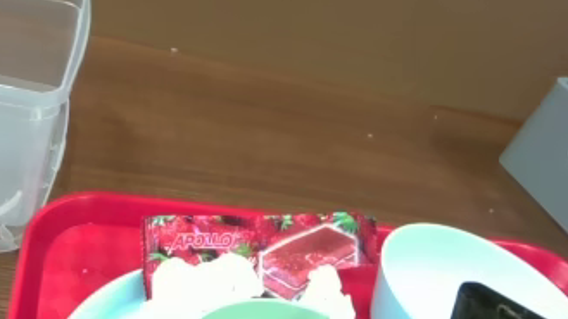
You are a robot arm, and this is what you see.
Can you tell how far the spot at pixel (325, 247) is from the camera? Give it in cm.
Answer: I'd estimate 33.1 cm.
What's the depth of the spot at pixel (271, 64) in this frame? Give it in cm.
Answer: 63.8 cm from the camera.
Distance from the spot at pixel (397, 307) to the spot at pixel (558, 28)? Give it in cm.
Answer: It comes to 49.5 cm.
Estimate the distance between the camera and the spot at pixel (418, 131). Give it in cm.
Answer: 62.9 cm from the camera.
